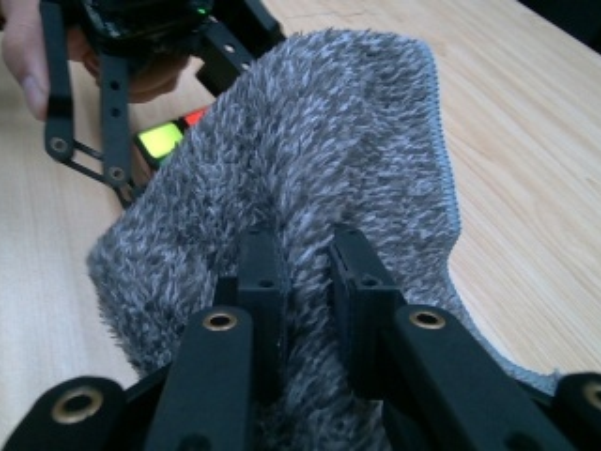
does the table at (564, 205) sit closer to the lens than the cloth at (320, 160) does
no
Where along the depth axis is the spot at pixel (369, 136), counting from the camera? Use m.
It's 0.127 m away.
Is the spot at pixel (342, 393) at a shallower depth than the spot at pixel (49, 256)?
yes
